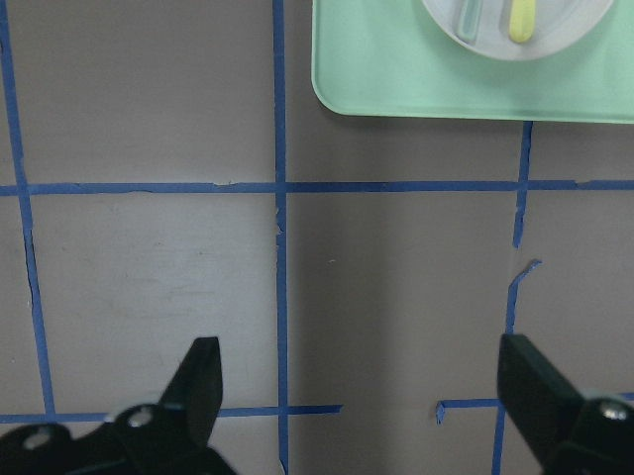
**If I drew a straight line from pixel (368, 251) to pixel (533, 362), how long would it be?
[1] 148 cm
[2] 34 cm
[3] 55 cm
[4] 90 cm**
[2] 34 cm

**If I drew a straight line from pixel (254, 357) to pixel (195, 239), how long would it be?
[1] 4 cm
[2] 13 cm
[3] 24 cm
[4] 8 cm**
[2] 13 cm

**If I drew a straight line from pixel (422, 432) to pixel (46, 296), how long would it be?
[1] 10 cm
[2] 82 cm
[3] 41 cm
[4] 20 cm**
[3] 41 cm

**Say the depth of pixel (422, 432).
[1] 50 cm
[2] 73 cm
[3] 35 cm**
[1] 50 cm

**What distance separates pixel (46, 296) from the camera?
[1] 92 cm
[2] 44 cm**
[2] 44 cm

